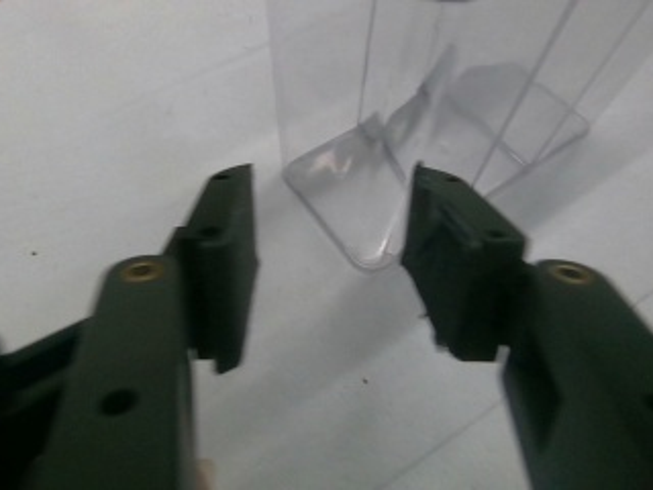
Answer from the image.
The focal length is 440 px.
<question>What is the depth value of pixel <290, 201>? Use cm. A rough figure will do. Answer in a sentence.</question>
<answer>From the lens, pixel <290, 201> is about 17cm away.</answer>
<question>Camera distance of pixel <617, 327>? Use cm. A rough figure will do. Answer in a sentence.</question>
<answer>Pixel <617, 327> sits 7cm from the camera.</answer>
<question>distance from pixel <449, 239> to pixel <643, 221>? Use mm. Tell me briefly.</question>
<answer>Straight-line distance, pixel <449, 239> to pixel <643, 221>: 130mm.</answer>
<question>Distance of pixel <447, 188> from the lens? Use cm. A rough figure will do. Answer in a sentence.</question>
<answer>The depth of pixel <447, 188> is 10cm.</answer>
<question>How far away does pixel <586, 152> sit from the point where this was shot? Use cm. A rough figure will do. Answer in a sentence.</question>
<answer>Measured from the camera, pixel <586, 152> is 19cm away.</answer>
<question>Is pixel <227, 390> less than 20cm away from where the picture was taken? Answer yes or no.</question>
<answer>Yes</answer>
